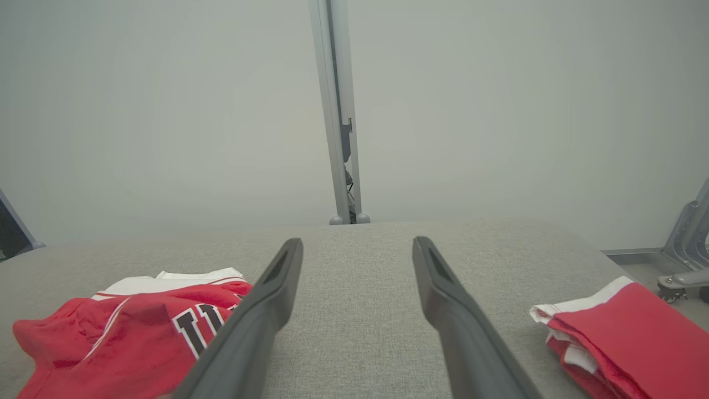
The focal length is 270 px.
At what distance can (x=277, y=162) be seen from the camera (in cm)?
70.7

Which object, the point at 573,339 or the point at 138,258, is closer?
the point at 573,339

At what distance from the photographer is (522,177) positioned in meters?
0.710

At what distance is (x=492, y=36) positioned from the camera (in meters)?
0.563

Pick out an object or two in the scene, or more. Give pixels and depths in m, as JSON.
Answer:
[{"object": "red garment", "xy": [110, 344], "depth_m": 0.192}]

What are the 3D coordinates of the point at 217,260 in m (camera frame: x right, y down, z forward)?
(-0.198, 0.056, 0.396)

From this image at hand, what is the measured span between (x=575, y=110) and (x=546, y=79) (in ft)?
0.355

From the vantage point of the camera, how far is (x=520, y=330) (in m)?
0.254

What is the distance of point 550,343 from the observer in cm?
22.7

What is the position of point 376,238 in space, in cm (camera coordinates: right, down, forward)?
(3.5, 2.5, 42.4)

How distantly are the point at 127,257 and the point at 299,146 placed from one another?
0.423 m

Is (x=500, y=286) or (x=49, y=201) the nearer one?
(x=500, y=286)

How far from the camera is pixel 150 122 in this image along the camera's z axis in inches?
25.83

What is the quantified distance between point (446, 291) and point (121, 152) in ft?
2.952

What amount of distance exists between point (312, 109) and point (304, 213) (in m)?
0.281

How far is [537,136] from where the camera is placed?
0.657 metres

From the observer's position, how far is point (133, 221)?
0.786 meters

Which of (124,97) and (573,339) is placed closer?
(573,339)
